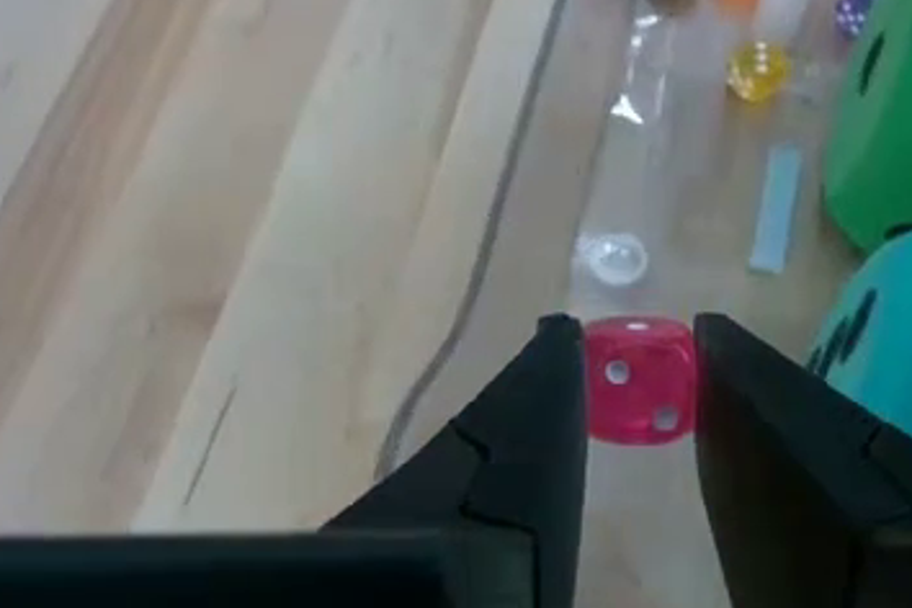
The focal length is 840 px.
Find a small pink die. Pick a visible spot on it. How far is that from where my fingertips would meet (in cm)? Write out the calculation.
Where the fingertips would meet: at (652, 371), depth ≈ 10.9 cm
Small pink die: at (640, 382), depth ≈ 10.5 cm
Forward = object depth - fingertip depth = 10.5 - 10.9 = -0.4 cm
Right of the fingertips ≈ -0.2 cm
Down from the fingertips ≈ 0.1 cm
Straight-line distance = √(forward² + right² + down²) = √((-0.4)² + (-0.2)² + 0.1²) = 0.5 cm
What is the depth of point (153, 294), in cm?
23.5
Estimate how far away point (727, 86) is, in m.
0.267
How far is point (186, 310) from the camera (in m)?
0.233
